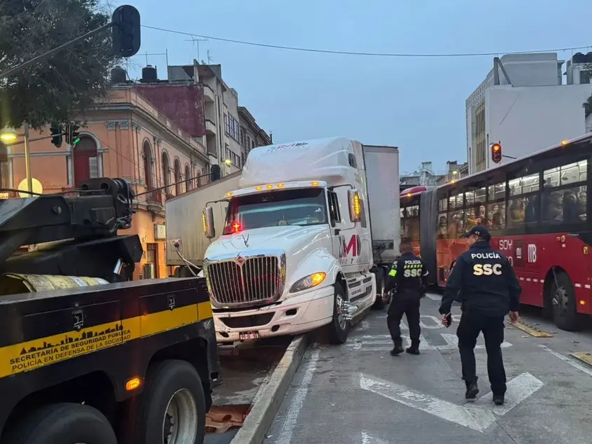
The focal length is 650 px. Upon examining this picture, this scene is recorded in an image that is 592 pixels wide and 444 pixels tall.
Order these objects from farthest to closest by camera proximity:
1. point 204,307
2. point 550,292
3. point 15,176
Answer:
point 15,176 > point 550,292 > point 204,307

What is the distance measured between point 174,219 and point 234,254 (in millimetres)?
5369

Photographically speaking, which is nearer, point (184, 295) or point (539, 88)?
point (184, 295)

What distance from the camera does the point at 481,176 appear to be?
16.5 m

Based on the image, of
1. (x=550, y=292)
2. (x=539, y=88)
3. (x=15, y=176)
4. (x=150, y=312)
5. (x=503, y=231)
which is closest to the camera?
(x=150, y=312)

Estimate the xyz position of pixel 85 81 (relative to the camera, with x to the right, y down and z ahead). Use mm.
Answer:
(-6276, -4191, 19825)

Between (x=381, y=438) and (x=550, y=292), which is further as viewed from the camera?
(x=550, y=292)

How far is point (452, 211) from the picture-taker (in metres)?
18.9

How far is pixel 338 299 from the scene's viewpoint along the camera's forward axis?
10.9 m

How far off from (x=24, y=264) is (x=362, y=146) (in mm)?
11442

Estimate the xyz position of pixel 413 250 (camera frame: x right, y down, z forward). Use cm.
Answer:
(185, 44, 1006)

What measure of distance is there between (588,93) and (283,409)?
60464 millimetres

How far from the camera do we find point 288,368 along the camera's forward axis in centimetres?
813

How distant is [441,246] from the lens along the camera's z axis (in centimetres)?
1982

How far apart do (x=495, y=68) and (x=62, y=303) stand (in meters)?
65.3

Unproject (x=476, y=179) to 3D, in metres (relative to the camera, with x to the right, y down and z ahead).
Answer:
(4.75, -1.11, 16.87)

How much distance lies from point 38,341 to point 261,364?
23.1 ft

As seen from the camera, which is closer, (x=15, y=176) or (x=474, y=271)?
(x=474, y=271)

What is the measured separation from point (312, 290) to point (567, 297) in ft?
16.0

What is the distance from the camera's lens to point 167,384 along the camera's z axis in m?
4.64

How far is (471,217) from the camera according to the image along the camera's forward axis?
17014mm

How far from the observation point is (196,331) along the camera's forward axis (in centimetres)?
526

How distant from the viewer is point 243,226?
11.6m
